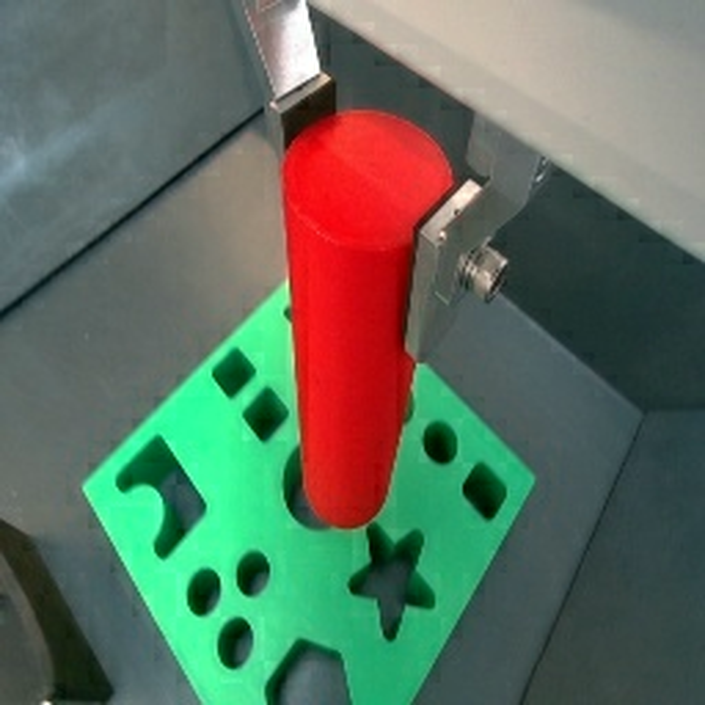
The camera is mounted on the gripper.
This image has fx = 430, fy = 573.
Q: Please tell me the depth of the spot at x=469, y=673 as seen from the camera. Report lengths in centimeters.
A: 30.2 cm
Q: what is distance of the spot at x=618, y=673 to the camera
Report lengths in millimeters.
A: 268 mm
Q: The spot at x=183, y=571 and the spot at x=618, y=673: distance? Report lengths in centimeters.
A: 28.1 cm
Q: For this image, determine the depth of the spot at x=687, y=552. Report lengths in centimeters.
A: 28.9 cm
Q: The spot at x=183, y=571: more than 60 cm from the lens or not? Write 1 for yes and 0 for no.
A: 0
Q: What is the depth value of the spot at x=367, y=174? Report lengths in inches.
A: 5.0 in
